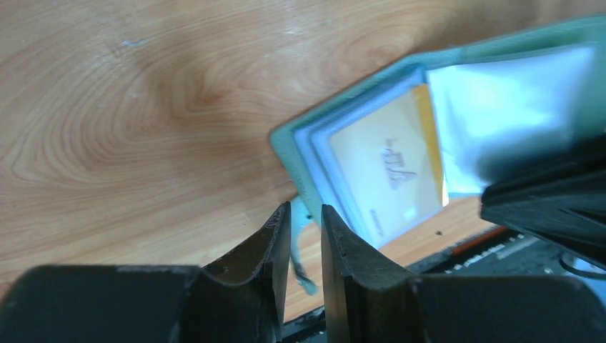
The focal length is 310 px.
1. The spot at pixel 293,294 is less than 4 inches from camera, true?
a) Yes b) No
b
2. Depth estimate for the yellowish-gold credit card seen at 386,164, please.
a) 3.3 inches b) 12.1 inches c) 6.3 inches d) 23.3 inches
c
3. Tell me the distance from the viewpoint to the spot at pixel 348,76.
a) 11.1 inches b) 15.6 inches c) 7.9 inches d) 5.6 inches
d
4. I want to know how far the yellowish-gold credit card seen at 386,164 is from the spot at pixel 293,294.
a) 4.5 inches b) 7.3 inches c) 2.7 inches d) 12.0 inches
a
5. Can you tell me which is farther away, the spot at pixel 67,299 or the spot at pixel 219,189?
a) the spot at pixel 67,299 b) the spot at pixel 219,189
b
